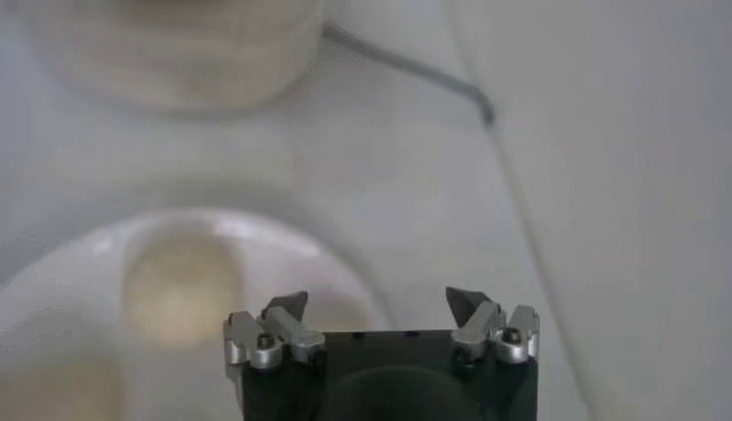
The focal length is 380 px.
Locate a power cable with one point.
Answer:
(414, 66)

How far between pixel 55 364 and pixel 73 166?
0.157 metres

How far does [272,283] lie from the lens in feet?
1.047

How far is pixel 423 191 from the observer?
42.1cm

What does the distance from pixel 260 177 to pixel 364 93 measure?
171 mm

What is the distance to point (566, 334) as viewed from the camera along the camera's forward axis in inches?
15.90

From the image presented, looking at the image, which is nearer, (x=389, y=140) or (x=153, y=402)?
(x=153, y=402)

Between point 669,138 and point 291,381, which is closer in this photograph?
point 291,381

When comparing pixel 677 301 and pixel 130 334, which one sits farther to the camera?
pixel 677 301

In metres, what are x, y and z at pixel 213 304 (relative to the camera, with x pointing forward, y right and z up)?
(0.300, -0.124, -0.070)

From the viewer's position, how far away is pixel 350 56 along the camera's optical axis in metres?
0.465

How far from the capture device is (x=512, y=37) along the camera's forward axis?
453 millimetres

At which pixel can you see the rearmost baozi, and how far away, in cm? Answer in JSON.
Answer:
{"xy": [181, 286], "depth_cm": 29.5}

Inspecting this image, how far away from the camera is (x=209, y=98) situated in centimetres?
36.4

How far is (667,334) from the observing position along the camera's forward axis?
313mm

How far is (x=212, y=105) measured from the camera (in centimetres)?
37.1

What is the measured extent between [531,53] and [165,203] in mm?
415

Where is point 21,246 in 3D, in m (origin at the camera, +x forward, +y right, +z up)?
(0.278, -0.259, -0.022)

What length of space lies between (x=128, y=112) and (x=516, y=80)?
42.0cm
